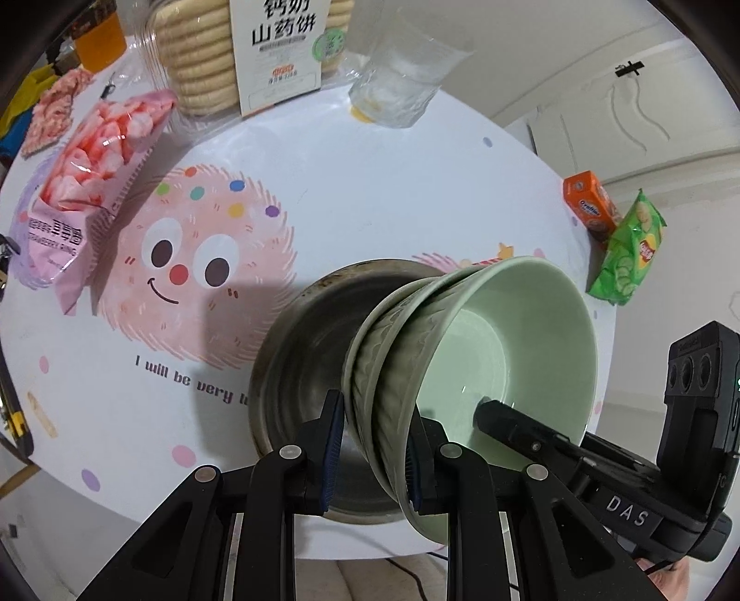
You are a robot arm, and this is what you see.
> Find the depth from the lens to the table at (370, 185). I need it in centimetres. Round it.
roughly 23 centimetres
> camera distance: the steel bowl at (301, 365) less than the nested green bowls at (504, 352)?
nope
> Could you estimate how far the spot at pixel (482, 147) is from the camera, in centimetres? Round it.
roughly 27 centimetres
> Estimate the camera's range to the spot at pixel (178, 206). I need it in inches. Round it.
roughly 7 inches
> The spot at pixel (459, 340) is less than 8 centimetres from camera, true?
nope
